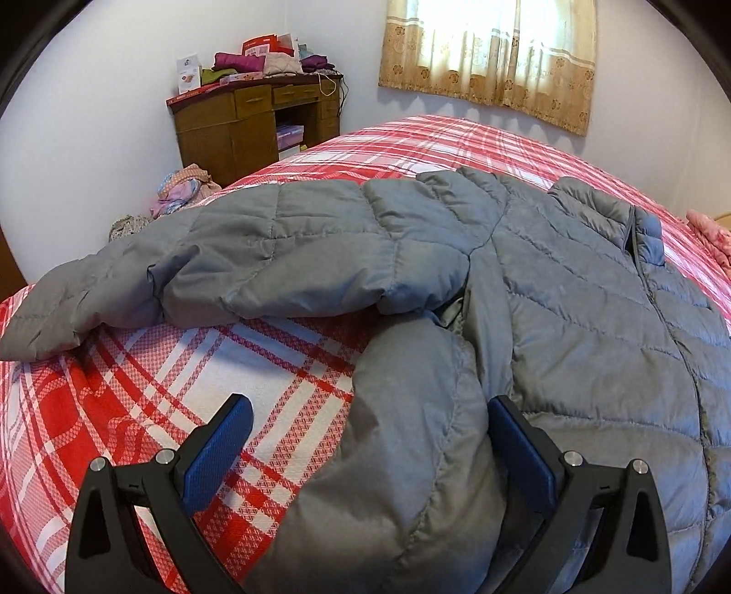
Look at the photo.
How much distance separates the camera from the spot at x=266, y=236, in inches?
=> It's roughly 5.5 in from the lens.
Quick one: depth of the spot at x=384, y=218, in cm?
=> It's about 17.2 cm away.
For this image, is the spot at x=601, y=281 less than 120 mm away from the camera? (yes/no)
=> No
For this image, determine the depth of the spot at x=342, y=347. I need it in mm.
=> Somewhere near 133 mm.
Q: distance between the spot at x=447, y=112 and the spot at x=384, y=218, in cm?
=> I get 209.6 cm.
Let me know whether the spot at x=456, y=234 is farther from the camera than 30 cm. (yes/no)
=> No
